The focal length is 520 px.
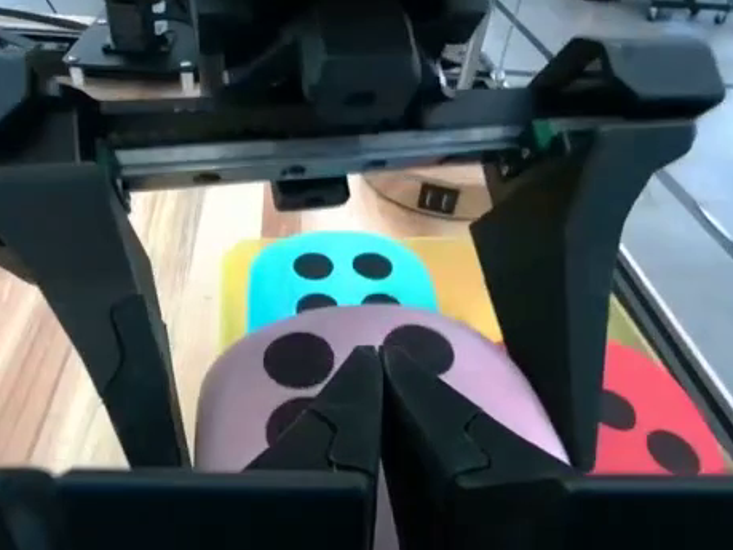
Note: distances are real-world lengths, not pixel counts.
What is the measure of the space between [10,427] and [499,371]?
9.14 inches

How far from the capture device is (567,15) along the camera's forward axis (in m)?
3.716

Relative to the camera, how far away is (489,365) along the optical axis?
130 millimetres

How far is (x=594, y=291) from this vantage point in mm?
122

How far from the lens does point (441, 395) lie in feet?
0.264

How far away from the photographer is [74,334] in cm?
9.0

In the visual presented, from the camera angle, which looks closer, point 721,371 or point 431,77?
point 431,77

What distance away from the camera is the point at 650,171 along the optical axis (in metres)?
0.122

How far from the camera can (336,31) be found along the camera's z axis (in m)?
0.094

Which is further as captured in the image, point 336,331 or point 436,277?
point 436,277

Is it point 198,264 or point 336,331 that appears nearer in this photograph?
point 336,331

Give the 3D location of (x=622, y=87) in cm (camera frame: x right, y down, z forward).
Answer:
(5.6, -4.1, 11.8)

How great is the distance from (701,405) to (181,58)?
1.689 ft

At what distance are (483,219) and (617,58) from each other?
5.5 cm

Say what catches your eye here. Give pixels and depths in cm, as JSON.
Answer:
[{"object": "red die", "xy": [631, 410], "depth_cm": 18.7}, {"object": "cyan die", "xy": [336, 283], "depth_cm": 21.1}]

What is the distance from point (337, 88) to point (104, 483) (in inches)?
3.23

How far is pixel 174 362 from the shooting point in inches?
10.81

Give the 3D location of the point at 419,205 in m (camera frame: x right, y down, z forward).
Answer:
(0.039, -0.052, 0.396)
